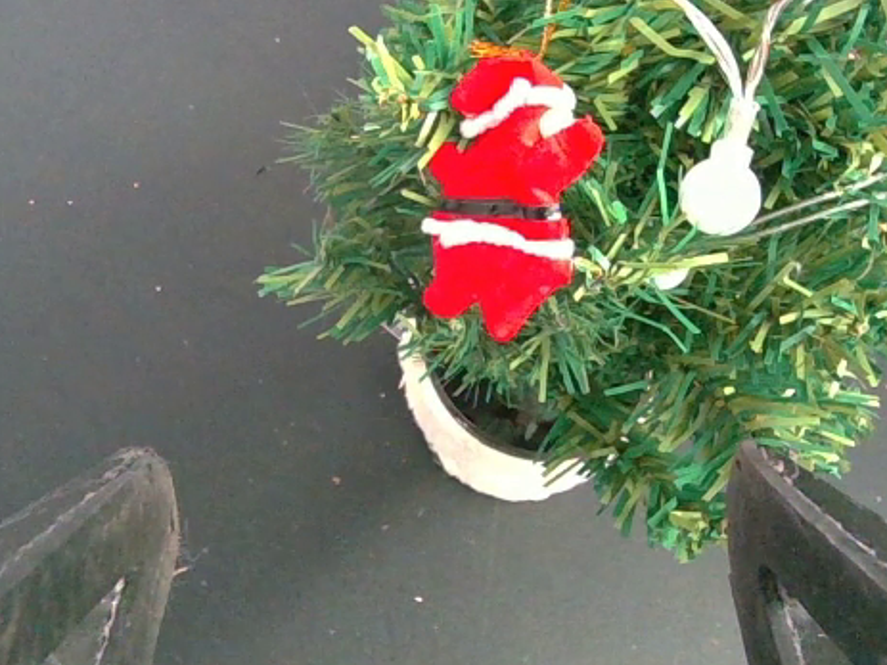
- If someone said the red Santa is to the right of the white ball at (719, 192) in this photo, would they be right?
= no
- Viewing this image upside down (turned, not mirrored), which side of the white ball is the red Santa on, left or right?
= right
